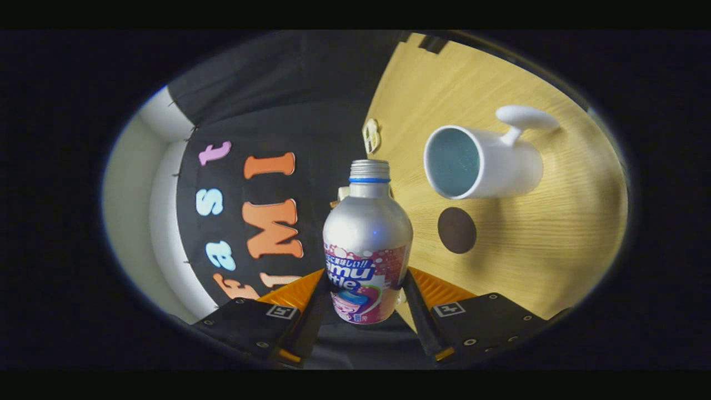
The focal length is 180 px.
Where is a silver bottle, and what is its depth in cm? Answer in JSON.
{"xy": [366, 244], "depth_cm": 10.1}
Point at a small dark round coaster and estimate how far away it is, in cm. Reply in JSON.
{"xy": [456, 230], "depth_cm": 24.6}
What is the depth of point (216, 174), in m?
0.671
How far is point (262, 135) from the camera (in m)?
0.692
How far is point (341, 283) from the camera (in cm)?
11.3
